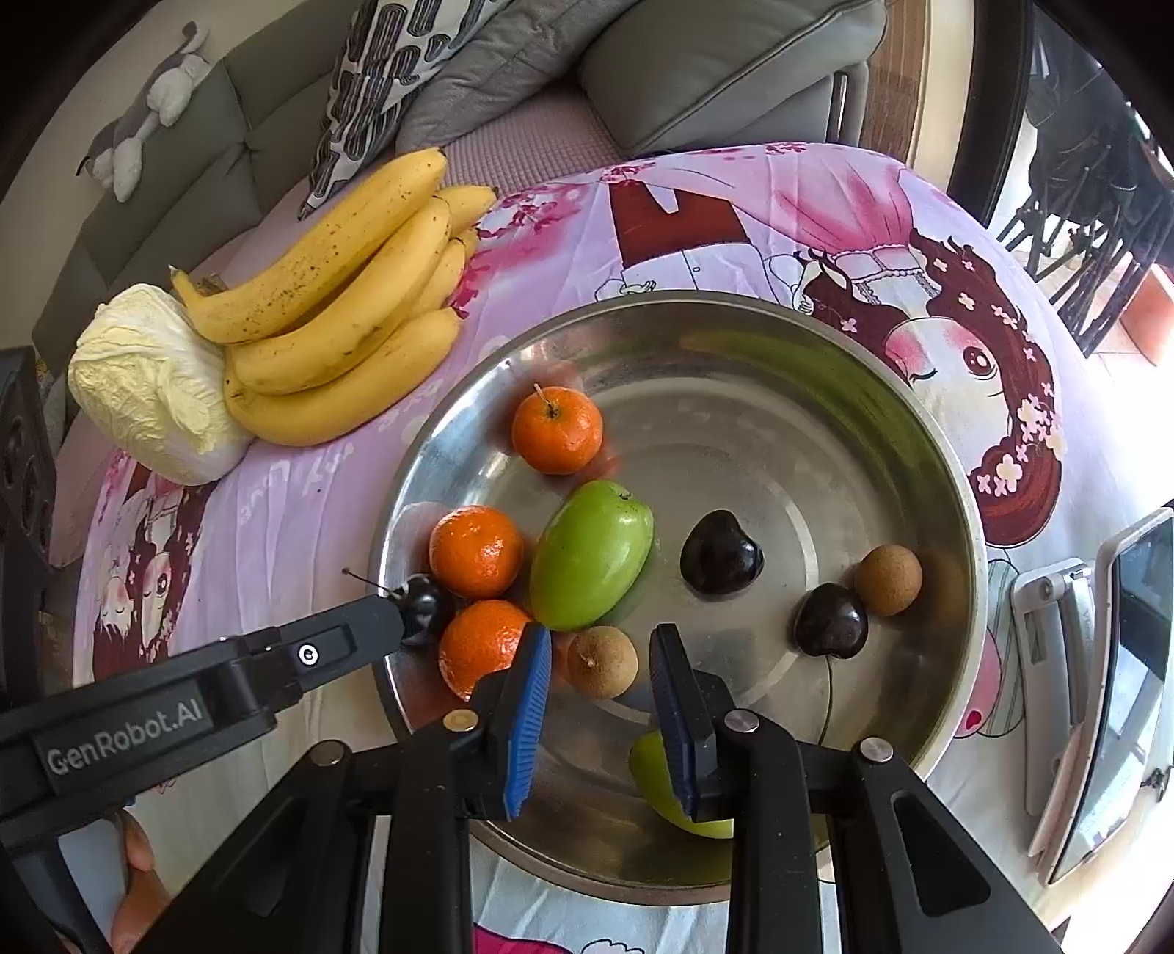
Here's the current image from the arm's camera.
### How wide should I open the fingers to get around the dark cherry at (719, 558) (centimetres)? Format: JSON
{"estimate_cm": 2.8}

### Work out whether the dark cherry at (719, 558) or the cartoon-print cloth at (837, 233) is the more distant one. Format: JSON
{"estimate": "cartoon-print cloth"}

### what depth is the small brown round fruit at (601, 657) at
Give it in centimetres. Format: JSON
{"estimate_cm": 14.6}

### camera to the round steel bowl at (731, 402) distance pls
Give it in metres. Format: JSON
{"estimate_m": 0.191}

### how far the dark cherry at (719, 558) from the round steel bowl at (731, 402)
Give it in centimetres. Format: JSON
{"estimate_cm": 7.9}

